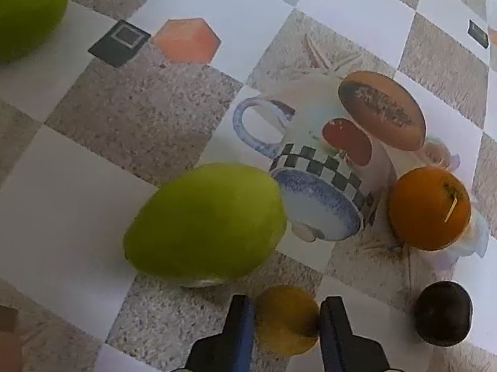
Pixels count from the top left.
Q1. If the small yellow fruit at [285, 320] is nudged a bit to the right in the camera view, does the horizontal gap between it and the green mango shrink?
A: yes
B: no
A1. B

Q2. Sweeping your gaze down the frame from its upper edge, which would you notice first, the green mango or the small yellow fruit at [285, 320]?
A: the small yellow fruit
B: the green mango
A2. B

